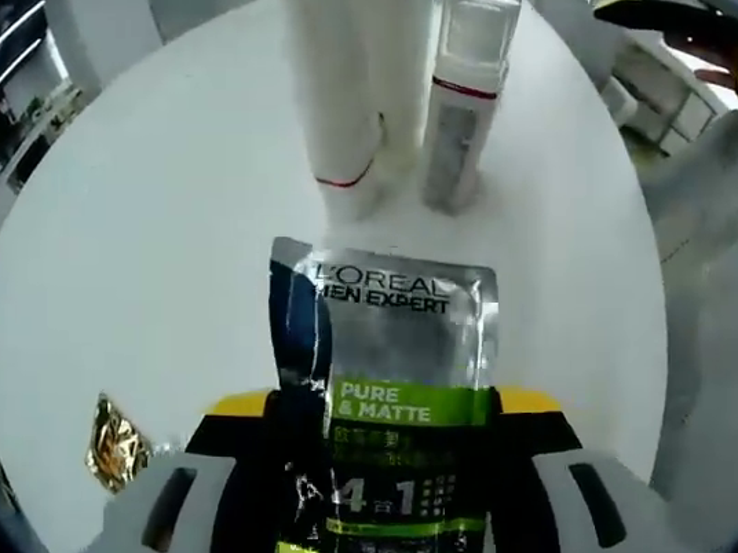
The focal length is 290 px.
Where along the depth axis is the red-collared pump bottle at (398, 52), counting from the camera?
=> About 4.3 inches.
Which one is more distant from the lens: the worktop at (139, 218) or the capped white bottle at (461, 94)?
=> The more distant is the worktop.
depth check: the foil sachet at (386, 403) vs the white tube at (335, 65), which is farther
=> The foil sachet, it's more distant.
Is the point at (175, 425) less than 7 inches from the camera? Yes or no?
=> yes
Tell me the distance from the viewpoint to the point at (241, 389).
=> Maybe 4.9 inches.
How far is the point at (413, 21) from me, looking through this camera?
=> Its depth is about 3.7 inches.
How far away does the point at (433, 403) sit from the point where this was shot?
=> It's about 4.5 inches away.
